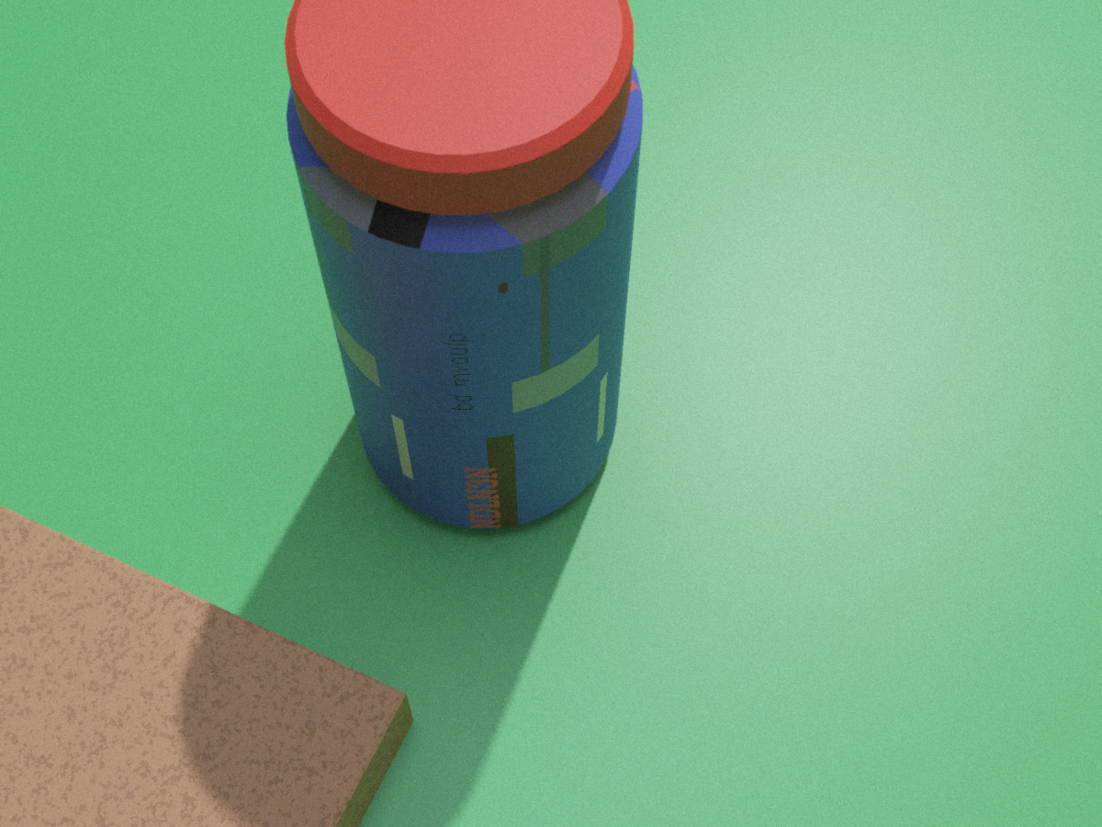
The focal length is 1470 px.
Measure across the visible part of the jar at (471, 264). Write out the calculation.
Physical span ≈ 5.8 cm
Edge pixels: (319, 264), (629, 264)
Span in pixels = 629 - 319 = 310 px
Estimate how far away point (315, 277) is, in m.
0.381
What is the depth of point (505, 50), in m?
0.237
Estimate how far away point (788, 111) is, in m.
0.408
